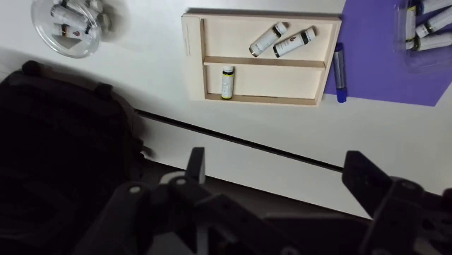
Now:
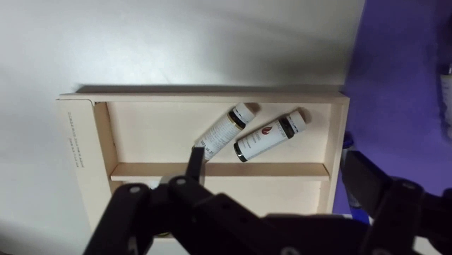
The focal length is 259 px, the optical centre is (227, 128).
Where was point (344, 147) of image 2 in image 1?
[336, 51]
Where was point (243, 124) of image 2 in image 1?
[280, 35]
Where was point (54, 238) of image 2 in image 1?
[163, 101]
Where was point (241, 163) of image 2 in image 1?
[276, 58]
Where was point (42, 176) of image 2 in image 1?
[161, 62]
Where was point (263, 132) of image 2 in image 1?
[290, 40]
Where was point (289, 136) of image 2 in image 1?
[305, 43]
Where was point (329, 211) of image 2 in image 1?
[323, 89]
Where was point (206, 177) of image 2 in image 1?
[254, 65]
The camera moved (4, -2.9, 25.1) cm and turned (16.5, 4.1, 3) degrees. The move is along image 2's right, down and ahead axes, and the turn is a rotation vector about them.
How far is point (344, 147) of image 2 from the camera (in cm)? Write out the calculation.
In image 1: (336, 51)
Lens distortion: small
Without the rotation = (336, 51) rotated by (-16.5, -4.1, -3) degrees = (309, 124)
Shift in x = 309 - 344 = -35 px
Pixels from centre = 309 - 227 = 82 px
Depth = (focal length × move right - pixels from centre × move ahead) / shift = (259 × 4 - 82 × 25.1) / (-35) = (1036 - 2058.2) / (-35) = -1022.2 / (-35) = 29.2 cm
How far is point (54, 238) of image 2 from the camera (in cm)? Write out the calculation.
In image 1: (163, 101)
Lens distortion: small
Without the rotation = (163, 101) rotated by (-16.5, -4.1, -3) degrees = (142, 181)
Shift in x = 142 - 54 = 88 px
Pixels from centre = 142 - 227 = -85 px
Depth = (focal length × move right - pixels from centre × move ahead) / shift = (259 × 4 - (-85) × 25.1) / 88 = (1036 - (-2133.5)) / 88 = 3169.5 / 88 = 36.0 cm
